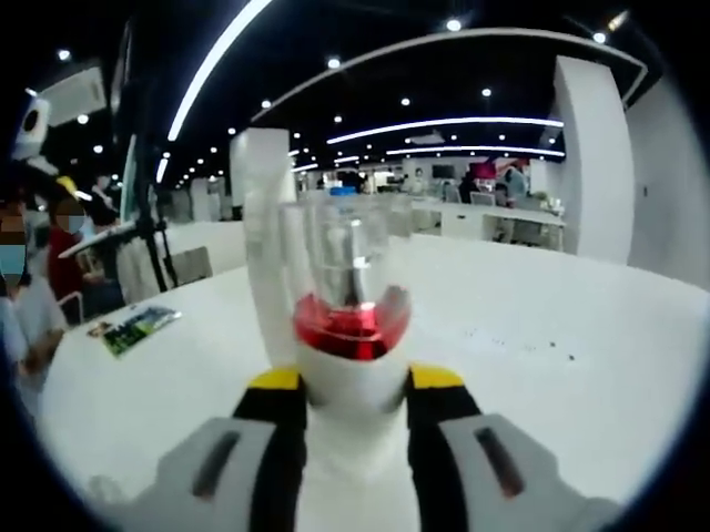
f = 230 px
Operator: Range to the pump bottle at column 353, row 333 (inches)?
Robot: 2.8 in
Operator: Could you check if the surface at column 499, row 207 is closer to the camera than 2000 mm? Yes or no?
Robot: No
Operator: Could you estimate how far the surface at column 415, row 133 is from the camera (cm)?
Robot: 492.5 cm
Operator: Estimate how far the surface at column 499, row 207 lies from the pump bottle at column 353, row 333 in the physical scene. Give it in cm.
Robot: 303.7 cm
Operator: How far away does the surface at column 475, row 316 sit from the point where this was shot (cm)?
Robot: 28.5 cm
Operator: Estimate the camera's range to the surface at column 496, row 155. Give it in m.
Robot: 4.648 m
